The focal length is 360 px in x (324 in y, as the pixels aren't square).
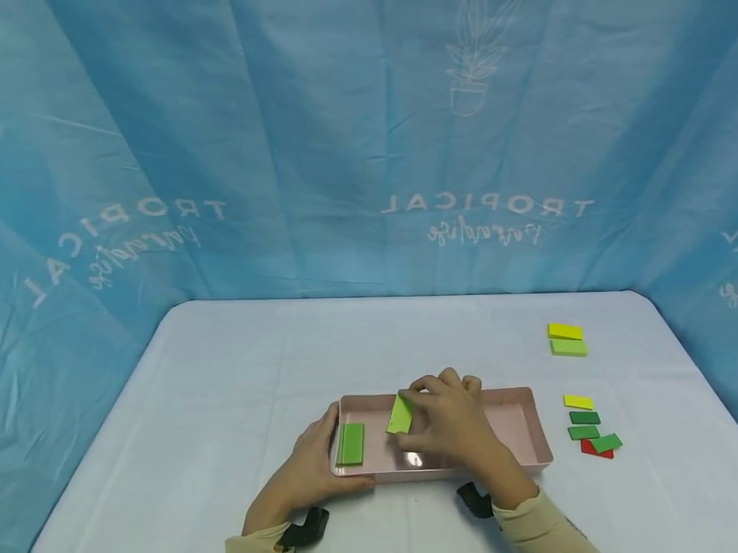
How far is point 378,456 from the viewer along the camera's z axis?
21.19 inches

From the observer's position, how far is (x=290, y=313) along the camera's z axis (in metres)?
0.757

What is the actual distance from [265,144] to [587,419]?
0.681 metres

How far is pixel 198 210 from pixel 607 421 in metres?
0.755

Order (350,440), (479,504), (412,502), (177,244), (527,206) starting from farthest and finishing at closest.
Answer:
(177,244) → (527,206) → (350,440) → (412,502) → (479,504)

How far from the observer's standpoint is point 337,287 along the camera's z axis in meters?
0.763

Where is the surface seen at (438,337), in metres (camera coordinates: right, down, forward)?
(0.132, 0.128, 0.675)

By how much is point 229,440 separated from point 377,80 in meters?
0.614

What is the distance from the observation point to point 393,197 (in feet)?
2.015

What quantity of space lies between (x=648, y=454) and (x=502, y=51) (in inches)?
26.39

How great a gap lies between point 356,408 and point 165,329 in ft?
1.348

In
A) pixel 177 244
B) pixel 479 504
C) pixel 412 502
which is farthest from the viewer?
pixel 177 244

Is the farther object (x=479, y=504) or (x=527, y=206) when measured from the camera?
(x=527, y=206)

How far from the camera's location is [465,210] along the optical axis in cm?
64.9

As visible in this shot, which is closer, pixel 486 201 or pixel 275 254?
pixel 486 201

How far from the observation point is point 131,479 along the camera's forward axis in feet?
1.796

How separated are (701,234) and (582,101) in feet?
1.185

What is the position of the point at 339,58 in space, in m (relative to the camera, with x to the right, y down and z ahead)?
(-0.036, -0.305, 0.465)

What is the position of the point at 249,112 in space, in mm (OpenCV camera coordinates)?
(-160, -247, 517)

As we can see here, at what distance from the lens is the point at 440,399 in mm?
450

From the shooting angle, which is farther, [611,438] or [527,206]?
[527,206]

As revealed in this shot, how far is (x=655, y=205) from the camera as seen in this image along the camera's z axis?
0.589 meters

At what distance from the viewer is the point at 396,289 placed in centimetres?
75.3
